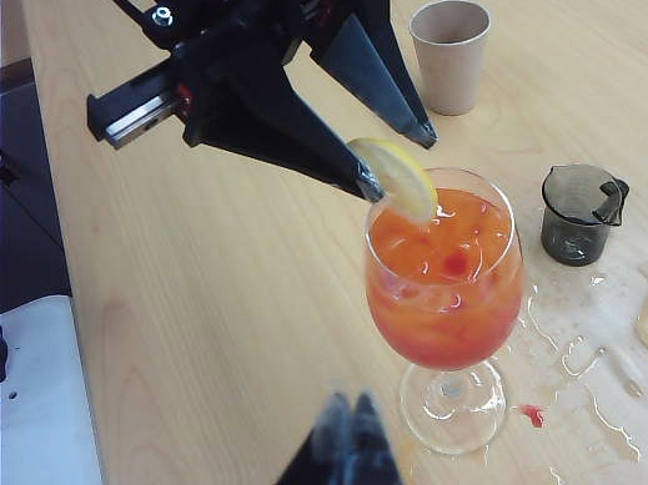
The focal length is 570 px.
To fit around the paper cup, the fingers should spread 6.0cm.
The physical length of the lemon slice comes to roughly 4.5cm.
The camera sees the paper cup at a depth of 56.2cm.
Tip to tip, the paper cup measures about 10.9cm.
